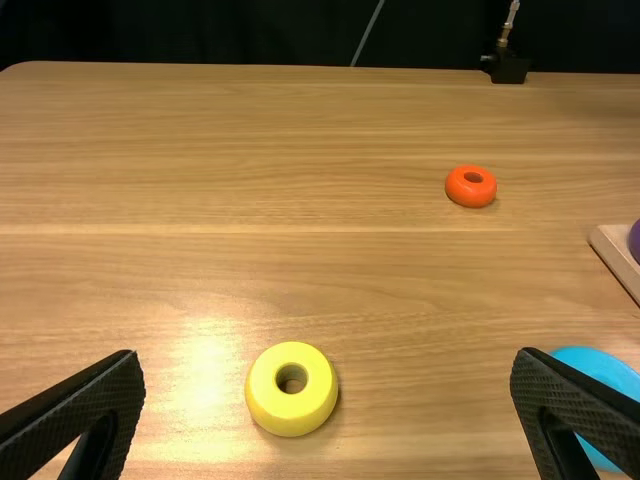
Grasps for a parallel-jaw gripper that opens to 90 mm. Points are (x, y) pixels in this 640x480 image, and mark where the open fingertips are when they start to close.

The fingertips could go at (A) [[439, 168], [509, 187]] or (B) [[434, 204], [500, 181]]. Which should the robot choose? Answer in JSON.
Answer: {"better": "B", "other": "slips"}

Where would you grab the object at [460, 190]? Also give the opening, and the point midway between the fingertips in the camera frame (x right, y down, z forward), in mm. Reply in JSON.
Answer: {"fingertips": [[433, 181], [505, 203]], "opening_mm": 64, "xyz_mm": [129, -41, 346]}

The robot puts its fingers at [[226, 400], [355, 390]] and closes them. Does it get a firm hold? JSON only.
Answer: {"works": true}

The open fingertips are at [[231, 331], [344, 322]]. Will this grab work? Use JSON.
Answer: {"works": false, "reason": "misses"}

